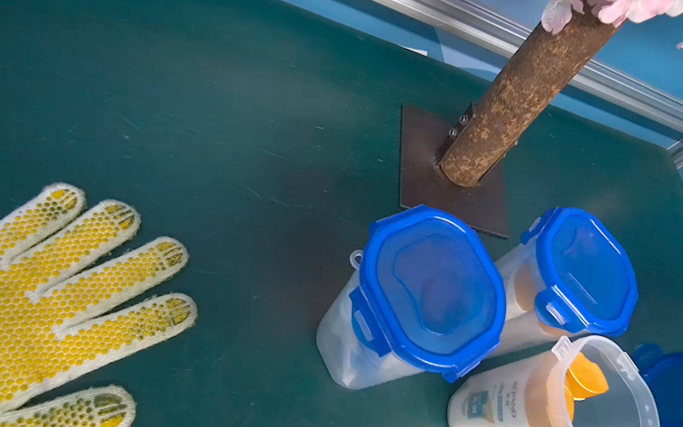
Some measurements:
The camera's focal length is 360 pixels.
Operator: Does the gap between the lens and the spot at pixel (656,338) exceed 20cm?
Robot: Yes.
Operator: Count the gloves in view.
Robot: There is one glove in view.
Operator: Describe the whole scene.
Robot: A dark green tabletop holds several translucent plastic containers, some with blue lids and one open with something orange inside. A brown, bark-like post with pink blossoms at its top stands on a dark square base behind them. A white glove with a yellow dotted pattern reaches in from the left.
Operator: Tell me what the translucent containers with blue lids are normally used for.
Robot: Storing food or dry goods.
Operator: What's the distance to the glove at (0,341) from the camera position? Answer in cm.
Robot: Around 24.5cm.
